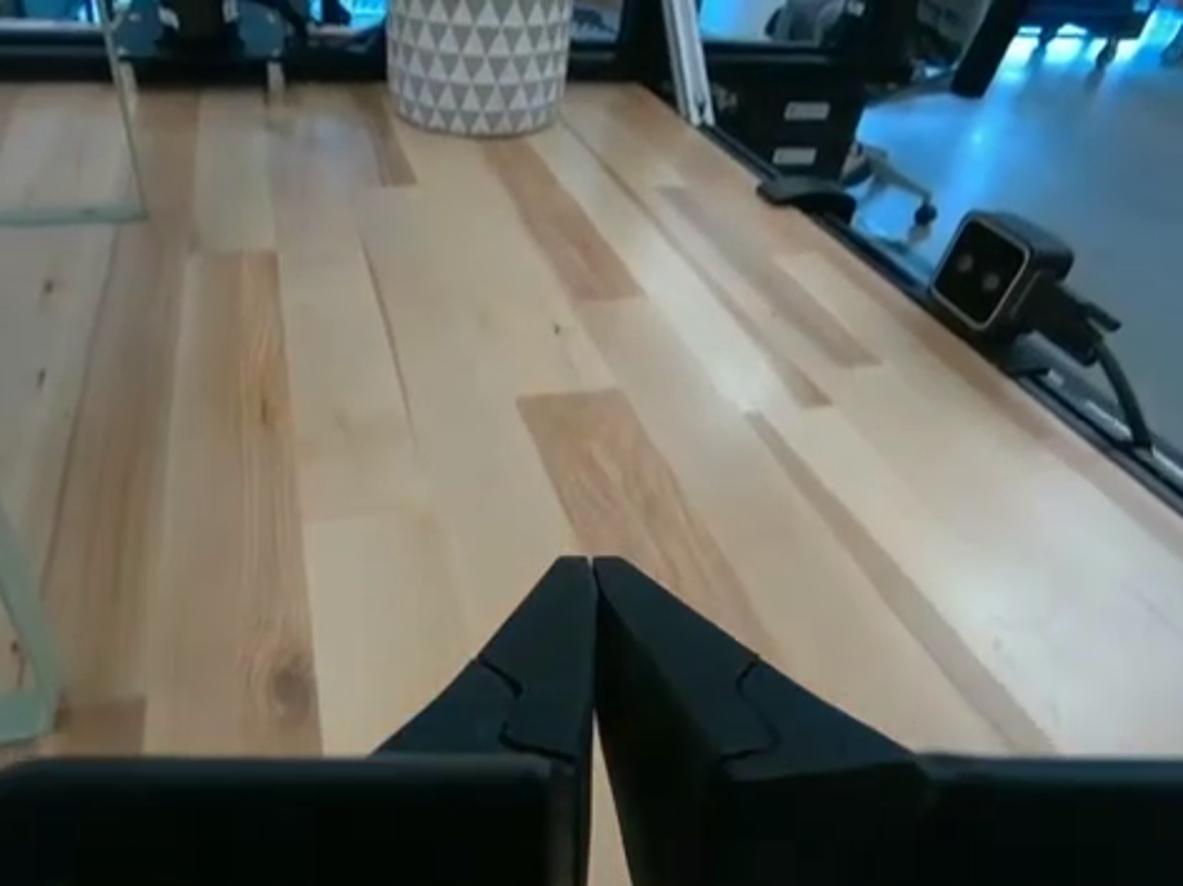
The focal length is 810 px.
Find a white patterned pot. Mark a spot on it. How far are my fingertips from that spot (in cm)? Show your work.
Where the fingertips would meet: pixel (595, 602), depth ~ 11.0 cm
White patterned pot: pixel (478, 51), depth ~ 53.8 cm
Ahead = object depth - fingertip depth = 53.8 - 11.0 = 42.8 cm
Right of the fingertips ~ -3.8 cm
Down from the fingertips ~ -29.1 cm
Distance = sqrt(ahead**2 + right**2 + down**2) = sqrt(42.8**2 + (-3.8)**2 + (-29.1)**2) = 51.9 cm
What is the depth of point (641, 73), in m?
0.712
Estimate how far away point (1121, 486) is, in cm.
31.8
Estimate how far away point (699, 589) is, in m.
0.260
